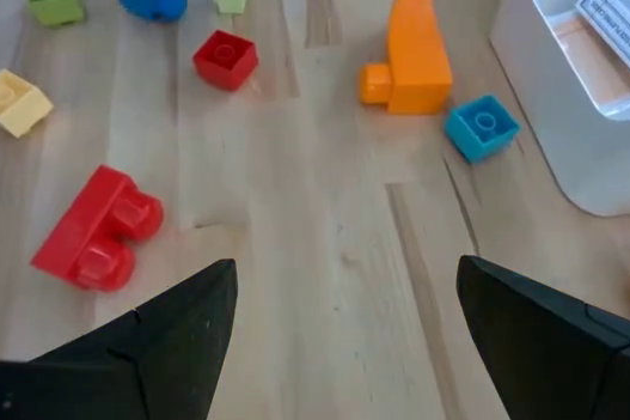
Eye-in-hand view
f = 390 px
Up or down from the gripper's aim in the wrist cam: how far to the yellow brick?
[A] 38 millimeters up [B] 38 millimeters down
[A]
can u tell if the red plastic building block located at (84,255) is left or right of gripper
[A] left [B] right
[A]
how far till the fingertips are even with the yellow brick
[A] 165 millimeters [B] 255 millimeters [C] 107 millimeters
[A]
How far sideways must you move the gripper to be aligned with the yellow brick?
[A] 215 millimeters to the left [B] 215 millimeters to the right
[A]
Given the gripper's current pointing direction, how far ahead of the fingertips is the red plastic building block located at (84,255)?
[A] 183 millimeters [B] 122 millimeters [C] 82 millimeters [D] 273 millimeters
[C]
